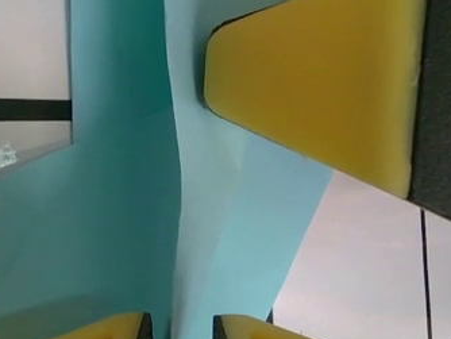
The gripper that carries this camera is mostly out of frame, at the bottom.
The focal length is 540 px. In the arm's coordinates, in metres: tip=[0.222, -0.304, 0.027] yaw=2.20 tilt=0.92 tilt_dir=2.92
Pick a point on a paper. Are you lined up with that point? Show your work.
Paper: pixel (111, 223)
Spot straight below the gripper: (115, 319)
Offset right in the image ≈ -0.002 m
Offset up in the image ≈ 0.020 m
Image right, in the arm's axes = (cos(yaw), sin(yaw)) = (cos(2.20), sin(2.20)) = (-0.589, 0.808)
Image up, in the arm's axes = (-sin(yaw), cos(yaw)) = (-0.808, -0.589)
Move = offset right × image right + offset up × image up = -0.002 × (-0.589, 0.808) + 0.020 × (-0.808, -0.589) = (-0.015, -0.013) m
Goal = tip + move = (0.222, -0.304) + (-0.015, -0.013) = (0.207, -0.317) m
Length of the move = √((-0.015)² + (-0.013)²) = 0.01985 m
Lined up (within 0.02 m)? 0.01985 < 0.02, so yes
